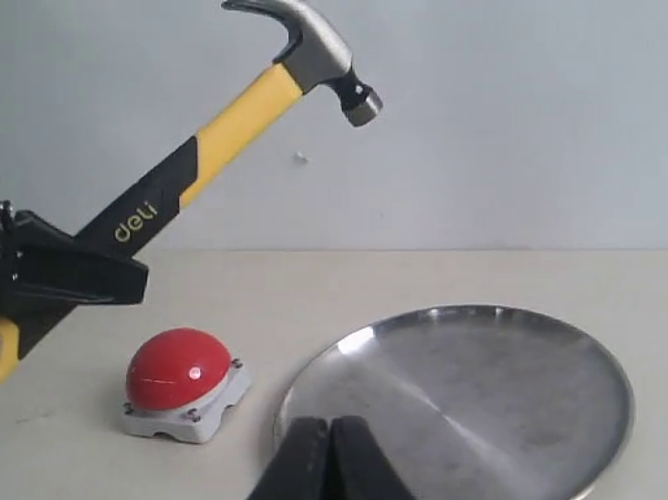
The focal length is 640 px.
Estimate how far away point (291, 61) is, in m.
0.368
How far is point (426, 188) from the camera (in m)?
0.720
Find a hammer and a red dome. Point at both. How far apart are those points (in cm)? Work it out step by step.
Hammer: pixel (317, 57), depth ~ 36.8 cm
Red dome: pixel (181, 364), depth ~ 53.7 cm
Gap in the image plane ~ 22.8 cm
Depth gap = 53.7 - 36.8 = 16.9 cm
Straight-line distance = sqrt(gap in the image plane**2 + depth gap**2) = sqrt(22.8**2 + 16.9**2) = 28.4 cm
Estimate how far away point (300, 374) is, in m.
0.565
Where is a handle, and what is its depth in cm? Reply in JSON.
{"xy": [138, 214], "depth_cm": 33.8}
